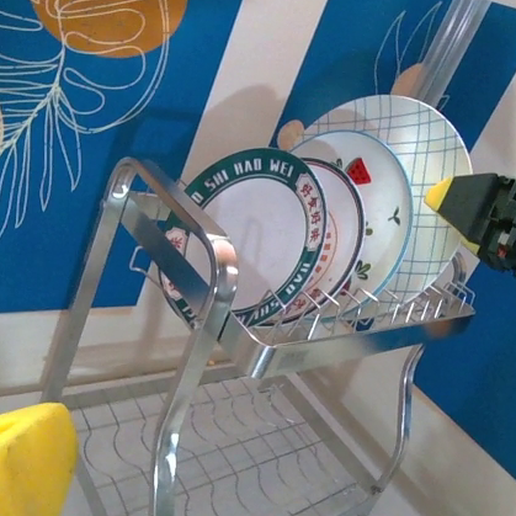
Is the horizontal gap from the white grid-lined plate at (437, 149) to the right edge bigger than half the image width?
no
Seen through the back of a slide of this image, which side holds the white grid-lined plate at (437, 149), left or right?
left
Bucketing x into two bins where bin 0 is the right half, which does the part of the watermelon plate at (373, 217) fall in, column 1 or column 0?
column 0
